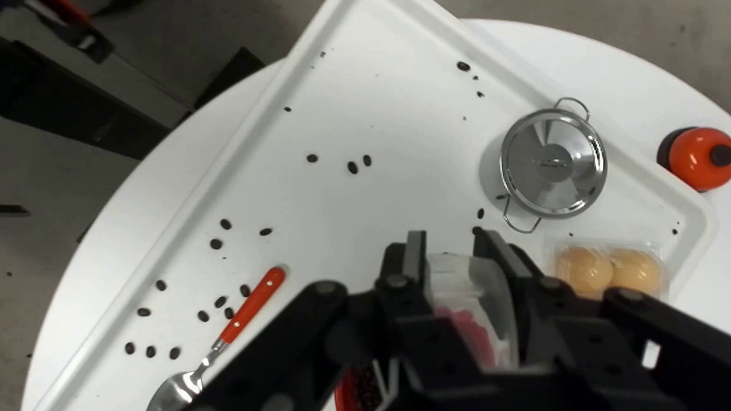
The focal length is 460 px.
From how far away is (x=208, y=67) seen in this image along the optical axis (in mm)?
1225

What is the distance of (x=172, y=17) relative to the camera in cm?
121.6

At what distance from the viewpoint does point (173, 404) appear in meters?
0.449

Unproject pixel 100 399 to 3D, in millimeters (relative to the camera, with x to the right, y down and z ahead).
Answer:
(-257, 189, 446)

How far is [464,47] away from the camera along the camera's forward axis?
0.477m

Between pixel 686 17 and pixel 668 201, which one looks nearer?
pixel 668 201

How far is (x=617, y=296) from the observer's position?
124 mm

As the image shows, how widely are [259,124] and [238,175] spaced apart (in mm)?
56

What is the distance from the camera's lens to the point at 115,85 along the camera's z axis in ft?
3.926

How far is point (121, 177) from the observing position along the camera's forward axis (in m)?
1.203

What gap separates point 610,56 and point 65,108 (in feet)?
2.216

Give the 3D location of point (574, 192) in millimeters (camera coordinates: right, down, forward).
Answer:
(191, -12, 423)

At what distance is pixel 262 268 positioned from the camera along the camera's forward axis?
464 mm

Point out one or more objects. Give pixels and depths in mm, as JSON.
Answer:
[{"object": "bowl", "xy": [346, 406], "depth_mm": 421}]

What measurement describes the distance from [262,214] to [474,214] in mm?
218

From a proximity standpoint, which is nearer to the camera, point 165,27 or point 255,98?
point 255,98

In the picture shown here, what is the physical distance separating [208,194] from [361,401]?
0.245 metres

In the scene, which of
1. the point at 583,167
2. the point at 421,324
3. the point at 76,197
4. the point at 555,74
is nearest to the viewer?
the point at 421,324
